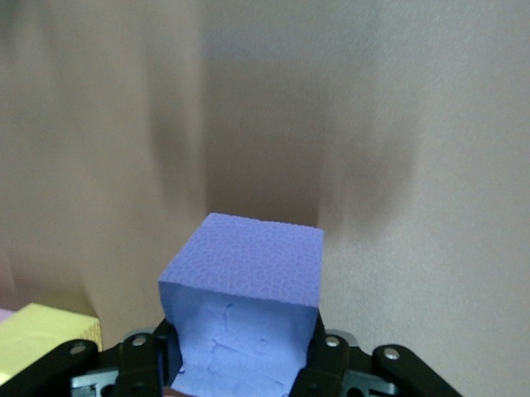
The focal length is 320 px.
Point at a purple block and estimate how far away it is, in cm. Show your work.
Position in the image: (239, 289)
Opposite edges: (162, 302), (317, 312)
Span in the image = sqrt((317 - 162)^2 + (312 - 302)^2) = 155 px
Real span: about 5.8 cm
Distance from the camera = focal length * real span / span in the image = 320 * 5.8 / 155 = 12.0 cm
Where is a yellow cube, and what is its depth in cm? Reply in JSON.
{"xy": [42, 334], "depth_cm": 22.3}
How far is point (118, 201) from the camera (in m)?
0.21
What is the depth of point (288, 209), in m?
0.18
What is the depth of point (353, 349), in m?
0.11
